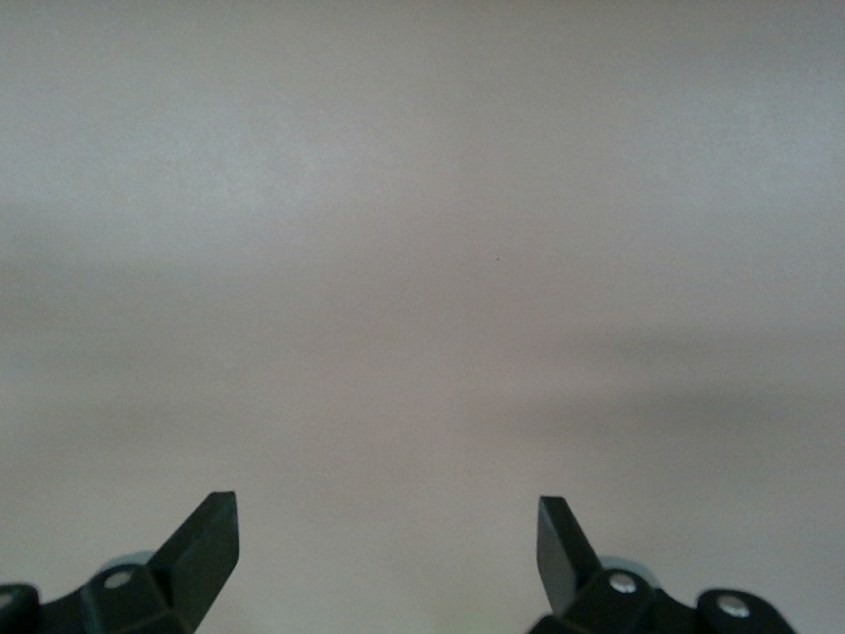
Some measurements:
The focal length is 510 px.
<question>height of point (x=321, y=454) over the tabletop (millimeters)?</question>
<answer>0 millimeters.</answer>
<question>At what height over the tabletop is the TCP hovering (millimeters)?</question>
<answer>411 millimeters.</answer>
